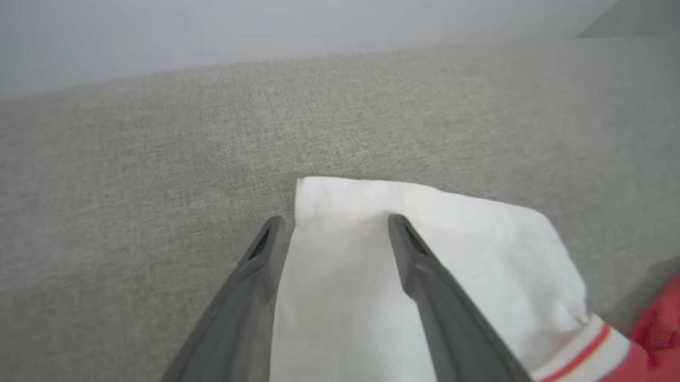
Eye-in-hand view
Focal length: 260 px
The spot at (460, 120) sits 173 mm from the camera.
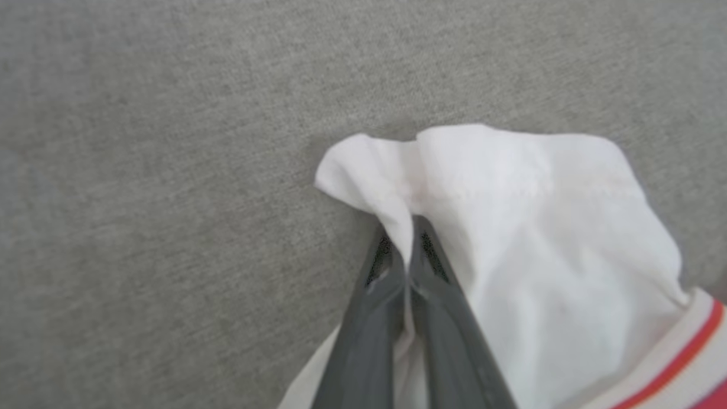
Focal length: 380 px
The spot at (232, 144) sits 117 mm from the camera.
